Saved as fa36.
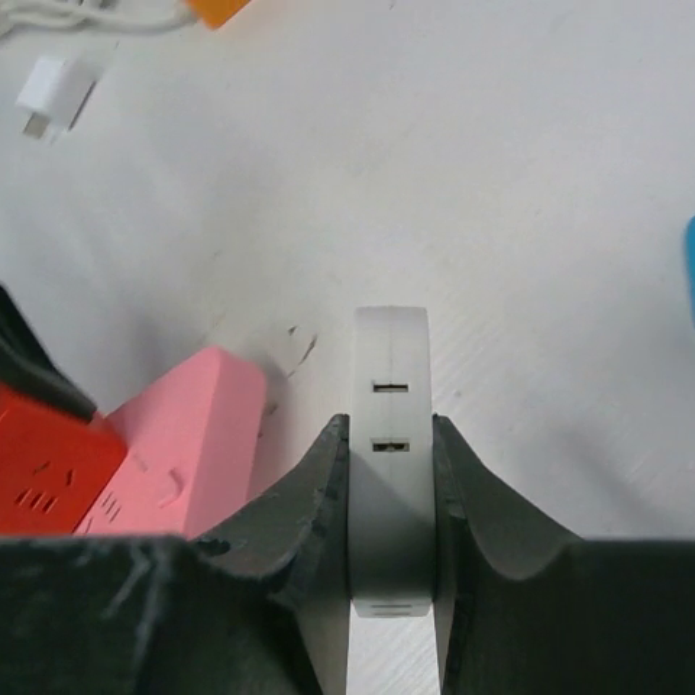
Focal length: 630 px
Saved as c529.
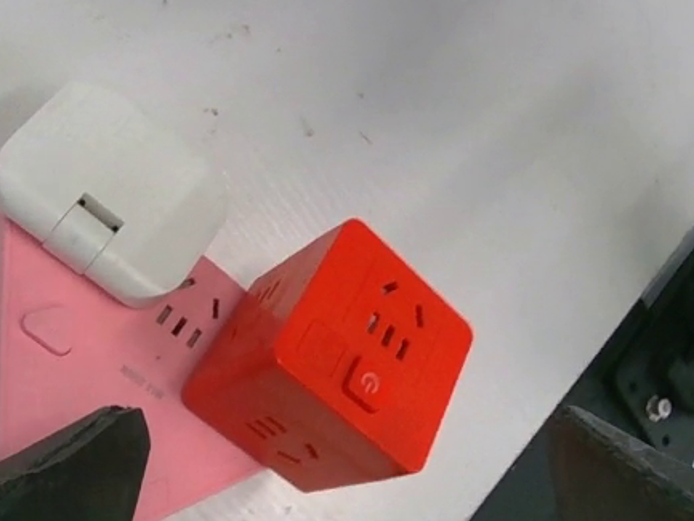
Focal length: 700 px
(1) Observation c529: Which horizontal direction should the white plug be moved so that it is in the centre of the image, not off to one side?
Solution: right
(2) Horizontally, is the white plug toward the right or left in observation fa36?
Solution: left
